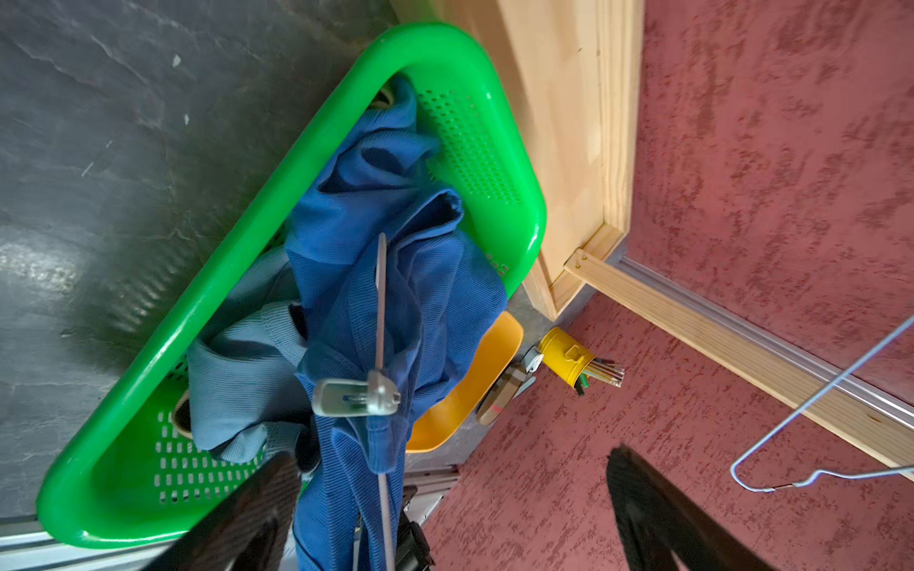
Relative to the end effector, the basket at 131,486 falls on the left.
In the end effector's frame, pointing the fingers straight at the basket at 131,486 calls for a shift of 0.22 metres left and 0.12 metres down.
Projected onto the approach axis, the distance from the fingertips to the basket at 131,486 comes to 0.07 metres.
